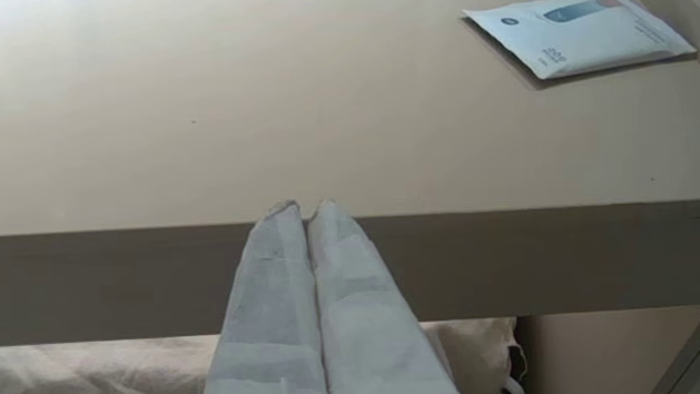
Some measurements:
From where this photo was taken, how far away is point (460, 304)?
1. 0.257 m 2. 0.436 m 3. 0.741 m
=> 2
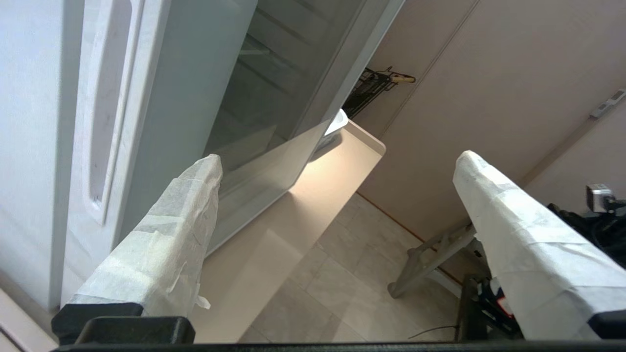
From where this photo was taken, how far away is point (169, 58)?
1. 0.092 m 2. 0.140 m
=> 2
